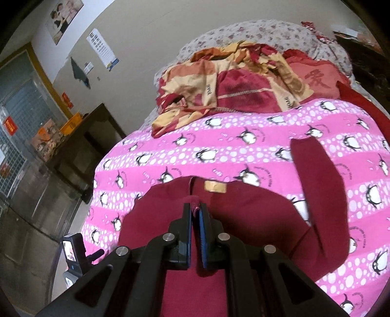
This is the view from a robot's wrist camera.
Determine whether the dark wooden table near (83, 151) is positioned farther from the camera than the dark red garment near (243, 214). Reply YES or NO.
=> YES.
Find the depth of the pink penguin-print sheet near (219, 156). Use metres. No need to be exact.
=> 0.34 metres.
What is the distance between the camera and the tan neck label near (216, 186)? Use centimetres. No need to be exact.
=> 27 centimetres.
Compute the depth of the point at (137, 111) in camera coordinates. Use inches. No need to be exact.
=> 59 inches.
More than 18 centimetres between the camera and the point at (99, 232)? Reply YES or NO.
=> YES.
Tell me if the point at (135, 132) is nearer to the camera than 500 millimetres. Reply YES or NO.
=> NO.
